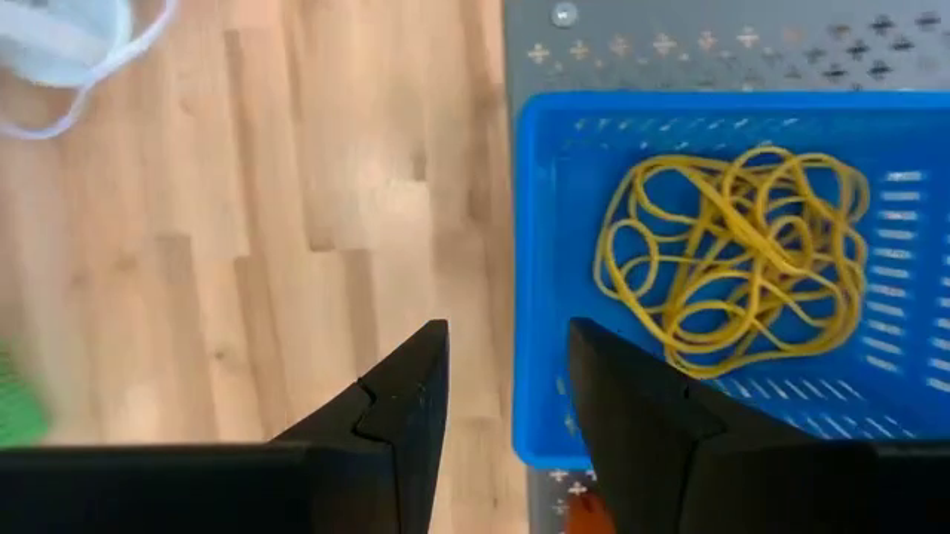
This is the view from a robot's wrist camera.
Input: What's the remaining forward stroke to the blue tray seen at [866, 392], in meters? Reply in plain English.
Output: Estimated 0.072m.
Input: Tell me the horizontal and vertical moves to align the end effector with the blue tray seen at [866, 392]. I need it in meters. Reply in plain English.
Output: It needs 0.151m right and 0.063m down.
